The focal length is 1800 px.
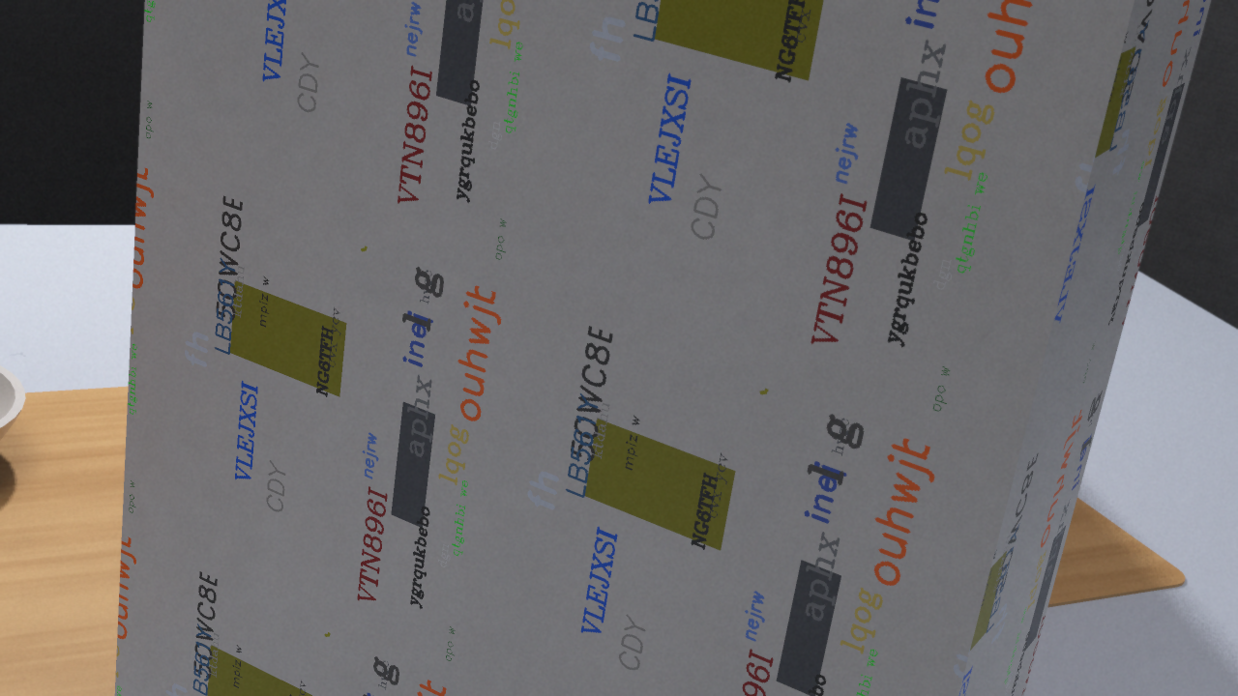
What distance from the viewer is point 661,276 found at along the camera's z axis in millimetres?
307

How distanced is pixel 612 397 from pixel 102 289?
1.452ft

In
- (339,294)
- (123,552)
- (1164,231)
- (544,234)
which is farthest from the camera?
(1164,231)

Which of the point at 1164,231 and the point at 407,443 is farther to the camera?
the point at 1164,231

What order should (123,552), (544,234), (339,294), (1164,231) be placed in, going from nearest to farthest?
(544,234) < (339,294) < (123,552) < (1164,231)

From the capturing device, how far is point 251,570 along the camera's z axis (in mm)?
377

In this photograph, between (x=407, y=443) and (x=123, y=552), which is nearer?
(x=407, y=443)

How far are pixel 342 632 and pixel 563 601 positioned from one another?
57 millimetres

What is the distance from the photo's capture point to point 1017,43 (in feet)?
0.871

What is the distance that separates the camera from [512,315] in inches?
12.81

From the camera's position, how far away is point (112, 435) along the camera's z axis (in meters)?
0.595

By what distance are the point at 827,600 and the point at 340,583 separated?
10.9cm

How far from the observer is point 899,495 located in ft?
0.968

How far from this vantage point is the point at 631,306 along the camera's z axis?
1.024ft

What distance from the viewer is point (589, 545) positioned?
33.0 cm

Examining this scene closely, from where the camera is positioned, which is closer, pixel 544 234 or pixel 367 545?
pixel 544 234

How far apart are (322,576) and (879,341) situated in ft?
0.450

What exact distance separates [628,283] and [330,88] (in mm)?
70

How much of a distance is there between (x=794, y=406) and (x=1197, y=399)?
520 mm

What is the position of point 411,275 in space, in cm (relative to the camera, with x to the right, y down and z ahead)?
(-3.9, -1.4, 33.5)

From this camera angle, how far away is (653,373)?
0.313 m

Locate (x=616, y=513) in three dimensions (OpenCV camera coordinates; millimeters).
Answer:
(0, 30, 325)

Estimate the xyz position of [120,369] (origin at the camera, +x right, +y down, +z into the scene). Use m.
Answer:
(-0.179, 0.008, 0.645)
